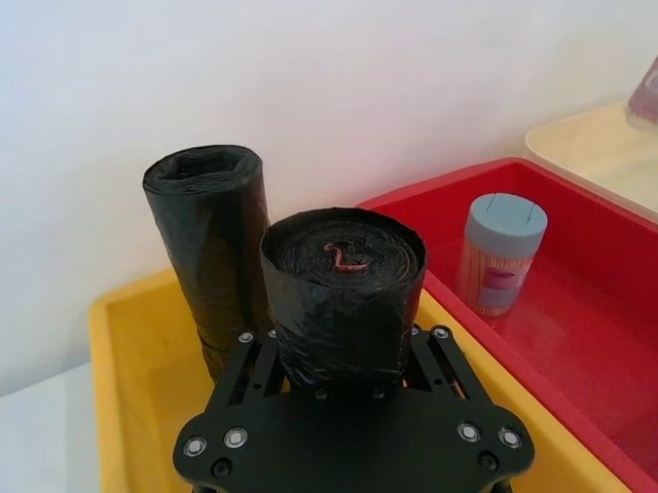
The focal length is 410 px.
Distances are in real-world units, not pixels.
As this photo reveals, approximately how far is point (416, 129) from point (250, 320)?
22.7 centimetres

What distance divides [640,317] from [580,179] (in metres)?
0.114

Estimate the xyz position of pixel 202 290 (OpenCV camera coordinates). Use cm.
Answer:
(-5.7, 1.9, 18.4)

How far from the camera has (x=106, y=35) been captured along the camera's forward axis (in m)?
0.194

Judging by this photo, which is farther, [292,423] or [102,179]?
[102,179]

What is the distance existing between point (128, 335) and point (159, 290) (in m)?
0.035

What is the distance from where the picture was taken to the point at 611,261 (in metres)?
0.307

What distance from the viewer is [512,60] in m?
0.357

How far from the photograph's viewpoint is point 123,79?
20.8 centimetres

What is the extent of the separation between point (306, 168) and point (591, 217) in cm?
22.3

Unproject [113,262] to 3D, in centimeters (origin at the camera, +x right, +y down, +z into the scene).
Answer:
(-13.7, 0.9, 25.7)

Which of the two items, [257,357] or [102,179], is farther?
[102,179]

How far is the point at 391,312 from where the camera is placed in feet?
0.355

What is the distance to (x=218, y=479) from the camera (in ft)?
0.307

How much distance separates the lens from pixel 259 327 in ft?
0.674

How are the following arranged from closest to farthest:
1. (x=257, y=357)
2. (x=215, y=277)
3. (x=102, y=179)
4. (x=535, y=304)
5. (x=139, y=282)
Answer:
(x=257, y=357) → (x=215, y=277) → (x=102, y=179) → (x=139, y=282) → (x=535, y=304)

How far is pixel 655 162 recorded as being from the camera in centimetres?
50.8

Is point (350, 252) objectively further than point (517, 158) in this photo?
No

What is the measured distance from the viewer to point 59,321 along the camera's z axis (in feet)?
0.862

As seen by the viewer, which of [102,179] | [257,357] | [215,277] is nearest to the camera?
[257,357]

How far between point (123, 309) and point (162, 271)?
0.034 meters

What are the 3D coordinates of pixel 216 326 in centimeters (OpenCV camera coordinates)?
(-5.4, 3.8, 19.7)

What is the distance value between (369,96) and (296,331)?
0.230 m
